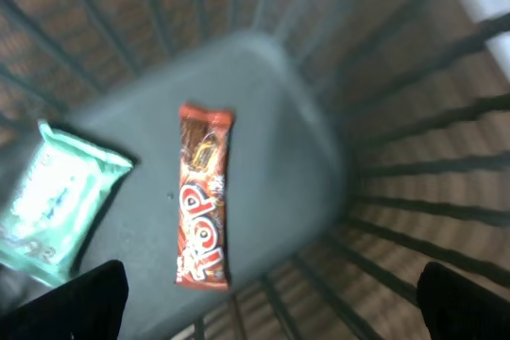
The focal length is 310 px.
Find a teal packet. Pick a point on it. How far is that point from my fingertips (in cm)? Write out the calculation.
Where the fingertips would meet: pixel (267, 279), depth ~ 9.5 cm
Teal packet: pixel (32, 237), depth ~ 25.6 cm
Forward = object depth - fingertip depth = 25.6 - 9.5 = 16.1 cm
Right of the fingertips ~ -20.0 cm
Down from the fingertips ~ 2.3 cm
Total distance = sqrt(forward**2 + right**2 + down**2) = sqrt(16.1**2 + (-20.0)**2 + 2.3**2) = 25.8 cm
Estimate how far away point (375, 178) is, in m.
0.298
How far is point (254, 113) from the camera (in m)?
0.319
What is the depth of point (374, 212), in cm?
28.2
